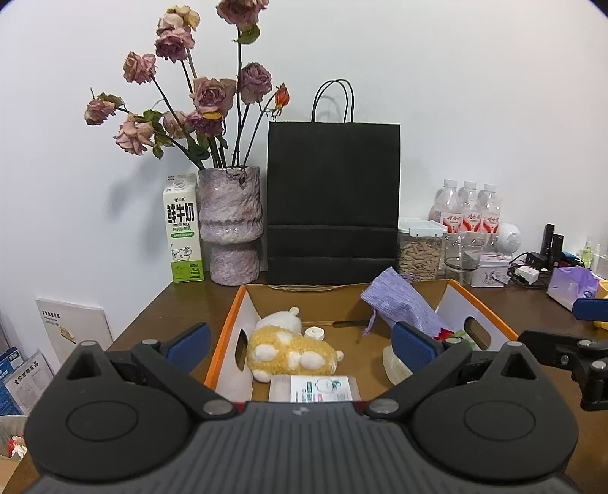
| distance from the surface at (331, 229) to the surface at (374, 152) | 0.170 m |
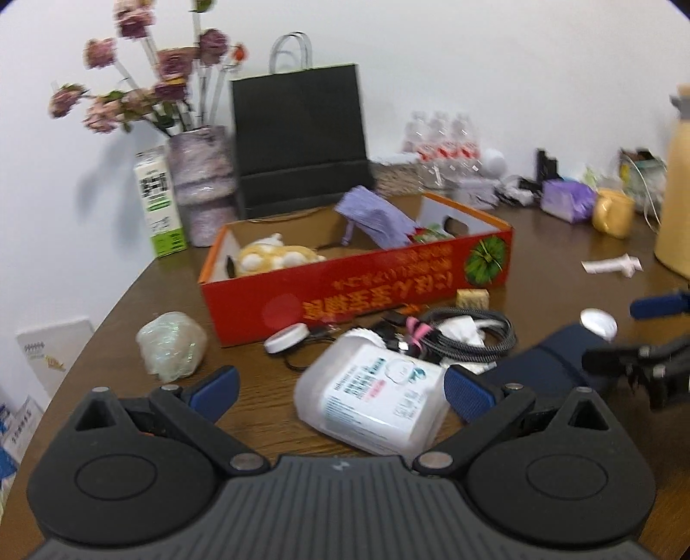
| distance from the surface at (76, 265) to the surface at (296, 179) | 0.670 m |
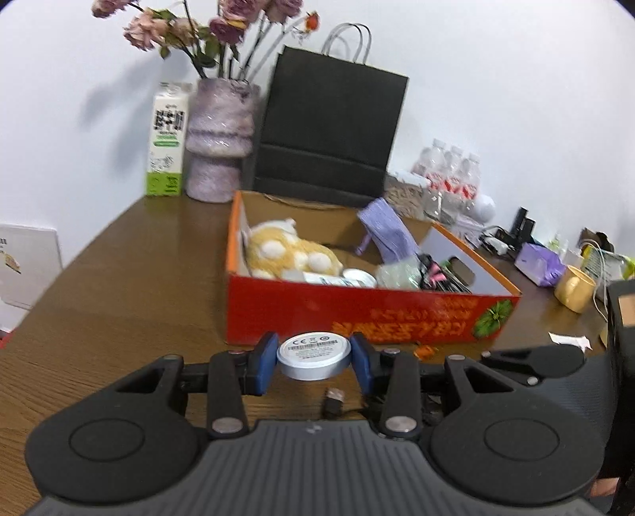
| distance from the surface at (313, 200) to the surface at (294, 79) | 0.241 m |
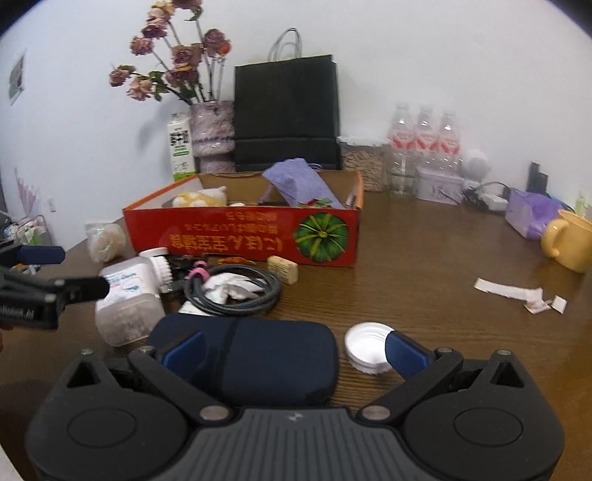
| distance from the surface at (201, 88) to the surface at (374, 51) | 0.449 m |
